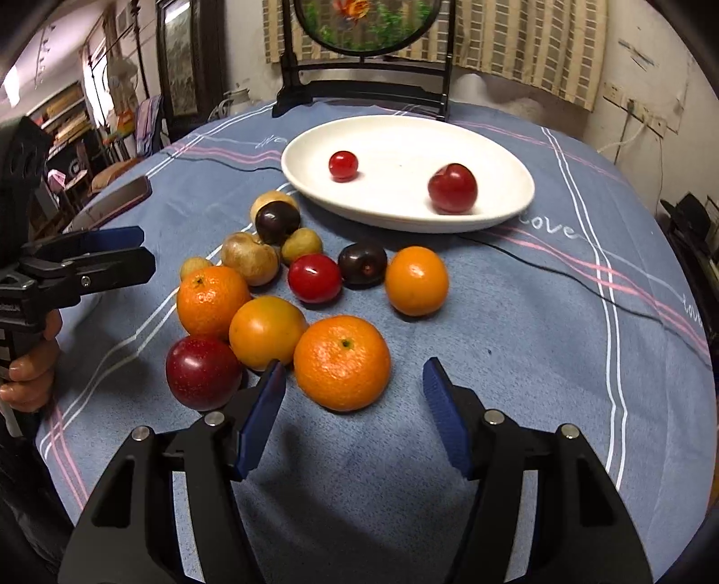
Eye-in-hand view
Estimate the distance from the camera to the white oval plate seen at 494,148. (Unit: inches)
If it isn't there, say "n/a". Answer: 10.6 in
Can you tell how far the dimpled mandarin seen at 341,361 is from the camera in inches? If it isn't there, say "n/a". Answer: 4.3 in
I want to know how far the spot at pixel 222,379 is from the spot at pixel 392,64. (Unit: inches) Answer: 22.1 in
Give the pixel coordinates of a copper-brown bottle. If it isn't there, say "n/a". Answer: n/a
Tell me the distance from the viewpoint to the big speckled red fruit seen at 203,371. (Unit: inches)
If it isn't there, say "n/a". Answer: 4.2 in
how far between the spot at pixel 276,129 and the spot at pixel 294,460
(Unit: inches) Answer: 18.5 in
